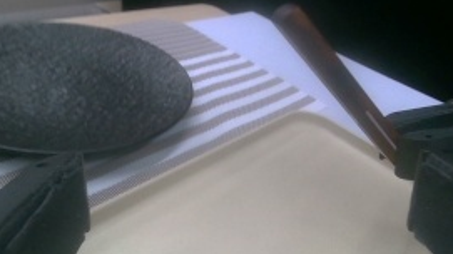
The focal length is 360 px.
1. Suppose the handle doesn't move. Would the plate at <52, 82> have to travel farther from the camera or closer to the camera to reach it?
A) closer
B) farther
A
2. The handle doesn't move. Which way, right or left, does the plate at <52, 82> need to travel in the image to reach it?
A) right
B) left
A
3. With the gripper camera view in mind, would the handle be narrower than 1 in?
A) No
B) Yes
B
